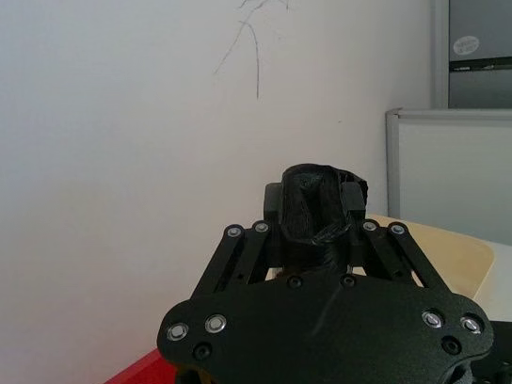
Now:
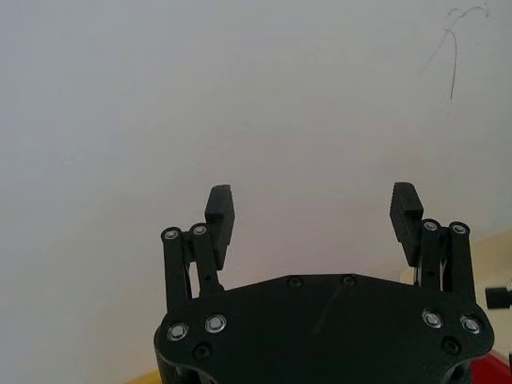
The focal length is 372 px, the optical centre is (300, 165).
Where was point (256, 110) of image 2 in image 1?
out of view
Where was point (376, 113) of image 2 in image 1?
[164, 119]
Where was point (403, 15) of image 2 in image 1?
[184, 2]
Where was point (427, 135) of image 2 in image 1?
[234, 139]
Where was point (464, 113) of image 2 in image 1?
[274, 112]
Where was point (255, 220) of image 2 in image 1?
out of view
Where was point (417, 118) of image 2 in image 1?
[219, 121]
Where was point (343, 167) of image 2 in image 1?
[125, 188]
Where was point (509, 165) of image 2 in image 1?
[329, 161]
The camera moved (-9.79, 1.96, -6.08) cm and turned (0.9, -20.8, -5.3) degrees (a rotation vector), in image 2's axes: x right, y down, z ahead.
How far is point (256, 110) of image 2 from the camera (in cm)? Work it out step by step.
Match in image 1: out of view, so can't triangulate
Depth: about 43.2 cm
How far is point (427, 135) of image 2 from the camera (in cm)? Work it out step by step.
Match in image 1: (234, 139)
Lens distortion: small
With the camera's turn undone = (234, 139) rotated by (-0.9, 20.8, 5.3) degrees = (373, 145)
Disparity in x = 373 - 427 = -54 px
Pixels from centre = 373 - 300 = 73 px
Depth = (focal length * move right - pixels from centre * move ahead) / disparity = (372 * (-9.79) - 73 * (-6.08)) / (-54) = (-3641.88 - (-443.84)) / (-54) = -3198.04 / (-54) = 59.2 cm
